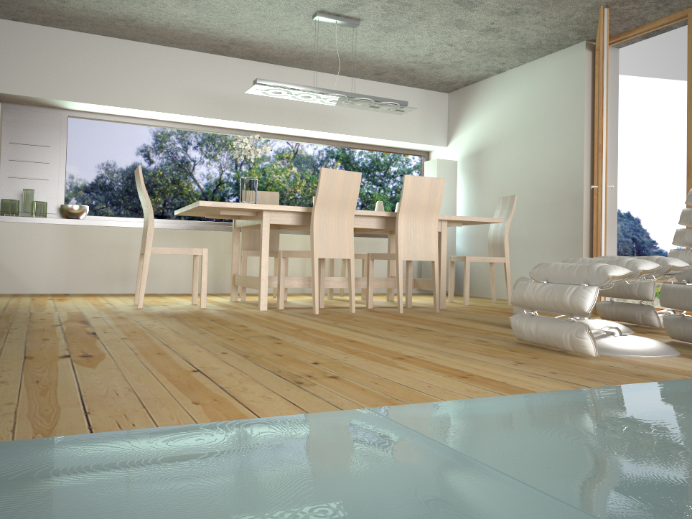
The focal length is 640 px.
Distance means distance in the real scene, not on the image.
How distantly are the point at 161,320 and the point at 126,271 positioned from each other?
2.62 meters

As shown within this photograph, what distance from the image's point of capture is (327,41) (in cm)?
600

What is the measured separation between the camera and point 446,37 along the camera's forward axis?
5.79 m

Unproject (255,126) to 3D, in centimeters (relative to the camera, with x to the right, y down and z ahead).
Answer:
(-97, -143, 682)

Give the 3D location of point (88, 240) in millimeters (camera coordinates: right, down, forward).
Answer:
(-2411, -183, 5991)

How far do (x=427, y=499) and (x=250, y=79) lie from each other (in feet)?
20.2

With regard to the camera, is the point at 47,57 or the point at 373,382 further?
the point at 47,57

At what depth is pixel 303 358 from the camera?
97.2 inches

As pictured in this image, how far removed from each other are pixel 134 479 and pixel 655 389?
1.62 meters

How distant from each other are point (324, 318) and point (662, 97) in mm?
19781

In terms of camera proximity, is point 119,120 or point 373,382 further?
point 119,120

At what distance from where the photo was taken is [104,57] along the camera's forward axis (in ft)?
19.8

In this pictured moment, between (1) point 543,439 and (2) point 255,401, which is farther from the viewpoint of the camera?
(2) point 255,401

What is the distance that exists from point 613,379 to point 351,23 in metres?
4.14

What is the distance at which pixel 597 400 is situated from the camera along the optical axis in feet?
5.99

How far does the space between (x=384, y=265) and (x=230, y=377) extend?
5383mm

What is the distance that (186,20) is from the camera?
5549mm

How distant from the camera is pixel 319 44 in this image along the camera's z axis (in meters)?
6.07

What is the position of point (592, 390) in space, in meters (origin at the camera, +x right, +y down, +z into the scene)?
(0.76, 0.40, 1.97)

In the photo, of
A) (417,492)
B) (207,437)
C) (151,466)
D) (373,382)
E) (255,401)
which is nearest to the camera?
(417,492)

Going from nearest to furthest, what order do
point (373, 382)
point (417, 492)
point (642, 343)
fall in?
point (417, 492), point (373, 382), point (642, 343)

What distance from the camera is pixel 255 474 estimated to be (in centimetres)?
115

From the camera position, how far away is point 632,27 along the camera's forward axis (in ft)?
17.7
